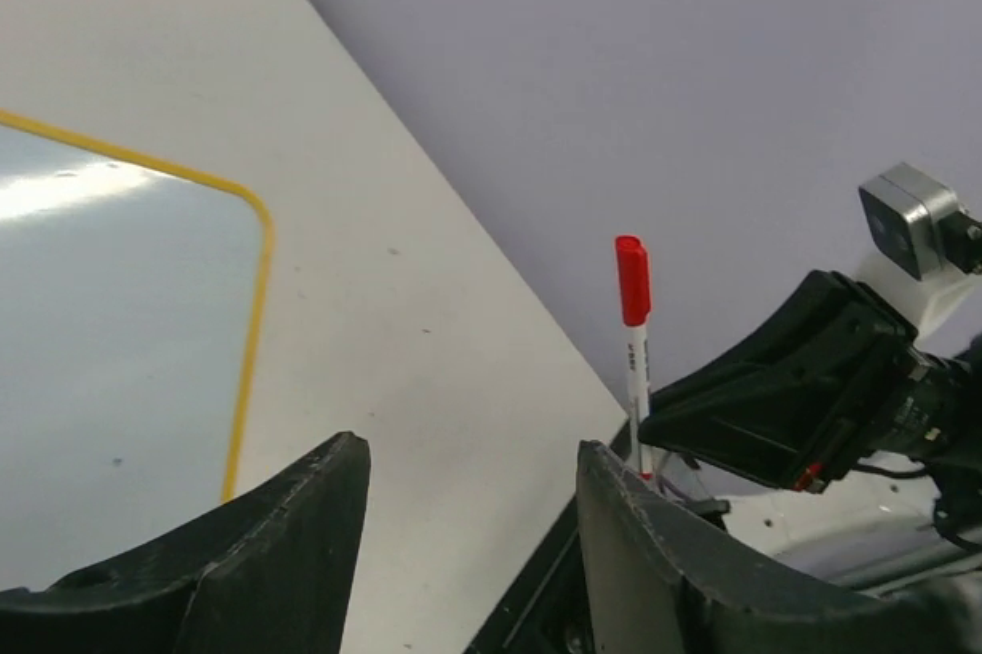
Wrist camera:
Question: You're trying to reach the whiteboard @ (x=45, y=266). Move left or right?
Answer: left

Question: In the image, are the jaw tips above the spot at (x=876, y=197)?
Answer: no

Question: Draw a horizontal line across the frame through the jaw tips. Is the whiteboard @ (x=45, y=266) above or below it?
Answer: above

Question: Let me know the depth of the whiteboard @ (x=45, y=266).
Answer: 309 millimeters

